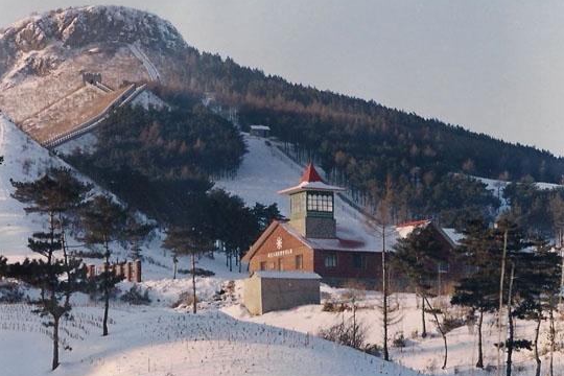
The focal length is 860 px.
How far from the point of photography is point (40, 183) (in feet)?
100.0

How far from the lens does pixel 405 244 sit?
43.7 metres

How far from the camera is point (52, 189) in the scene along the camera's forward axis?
99.6 ft

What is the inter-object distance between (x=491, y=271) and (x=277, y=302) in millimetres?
17102

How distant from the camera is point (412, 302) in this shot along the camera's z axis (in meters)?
49.1

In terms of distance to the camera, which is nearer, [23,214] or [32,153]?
[23,214]

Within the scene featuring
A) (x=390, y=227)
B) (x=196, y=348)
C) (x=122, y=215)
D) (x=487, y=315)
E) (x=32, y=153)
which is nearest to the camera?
(x=196, y=348)

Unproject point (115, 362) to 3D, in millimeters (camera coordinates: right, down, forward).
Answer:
(-4759, 4998, 24608)

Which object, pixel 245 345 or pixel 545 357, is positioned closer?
pixel 245 345

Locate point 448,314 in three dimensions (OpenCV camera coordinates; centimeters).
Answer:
(836, 637, 4331)

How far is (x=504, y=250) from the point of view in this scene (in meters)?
31.2

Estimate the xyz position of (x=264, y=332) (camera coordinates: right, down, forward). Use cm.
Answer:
(-60, 507, 3019)

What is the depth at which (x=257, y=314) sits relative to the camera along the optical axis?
48.5m

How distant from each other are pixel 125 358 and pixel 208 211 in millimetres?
49904

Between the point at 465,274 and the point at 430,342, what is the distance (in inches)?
877

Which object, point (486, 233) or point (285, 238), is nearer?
point (486, 233)

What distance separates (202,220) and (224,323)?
142 feet

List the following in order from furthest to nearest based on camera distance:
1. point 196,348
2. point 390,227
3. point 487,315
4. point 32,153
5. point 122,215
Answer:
point 32,153 > point 390,227 > point 487,315 > point 122,215 > point 196,348

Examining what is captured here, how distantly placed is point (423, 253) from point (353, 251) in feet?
53.3

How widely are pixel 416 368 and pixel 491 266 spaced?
214 inches

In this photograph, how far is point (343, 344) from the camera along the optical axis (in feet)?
111

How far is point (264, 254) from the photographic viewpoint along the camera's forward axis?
63657 mm

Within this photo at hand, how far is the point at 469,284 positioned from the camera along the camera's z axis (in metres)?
35.8
